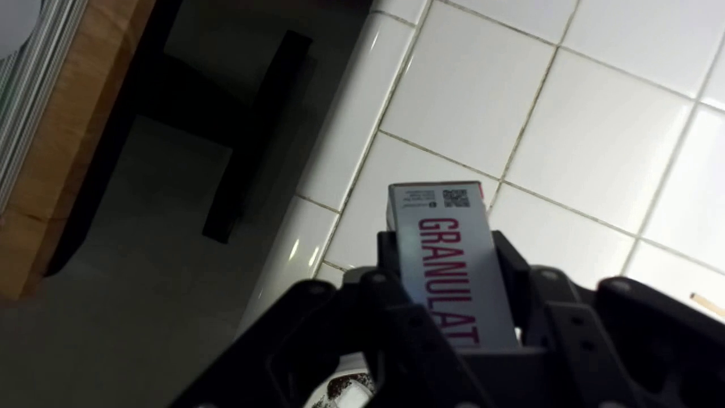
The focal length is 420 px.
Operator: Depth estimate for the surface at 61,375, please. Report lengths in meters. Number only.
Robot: 1.261
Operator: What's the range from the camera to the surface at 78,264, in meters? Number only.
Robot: 1.239
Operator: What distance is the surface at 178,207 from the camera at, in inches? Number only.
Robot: 48.1
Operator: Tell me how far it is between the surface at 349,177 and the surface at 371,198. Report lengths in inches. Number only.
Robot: 0.9
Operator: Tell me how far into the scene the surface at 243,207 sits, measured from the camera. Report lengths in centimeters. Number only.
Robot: 121.4
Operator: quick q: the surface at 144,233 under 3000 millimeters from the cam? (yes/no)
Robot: yes
